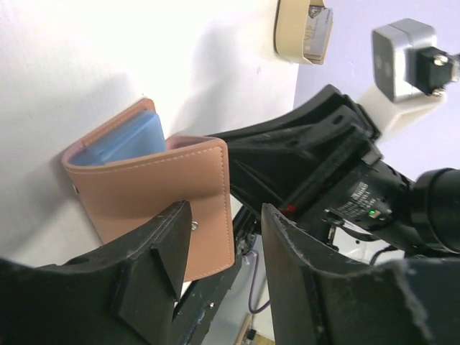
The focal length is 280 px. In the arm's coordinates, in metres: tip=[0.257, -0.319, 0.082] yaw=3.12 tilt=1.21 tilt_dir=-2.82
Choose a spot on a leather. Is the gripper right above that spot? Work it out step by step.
Leather: pixel (123, 193)
Spot straight below the gripper: (211, 202)
Error right in the image: about -0.026 m
Error up in the image: about 0.013 m
Image right, in the arm's axes = (cos(yaw), sin(yaw)) = (cos(3.12), sin(3.12)) = (-1.000, 0.022)
Image up, in the arm's axes = (-sin(yaw), cos(yaw)) = (-0.022, -1.000)
Move = error right * image right + error up * image up = -0.026 * (-1.000, 0.022) + 0.013 * (-0.022, -1.000) = (0.026, -0.014) m
New position = tip + move = (0.257, -0.319) + (0.026, -0.014) = (0.283, -0.333) m
Distance to move = sqrt(0.026^2 + (-0.014)^2) = 0.030 m
Lined up (within 0.02 m)? 0.030 >= 0.02, so no
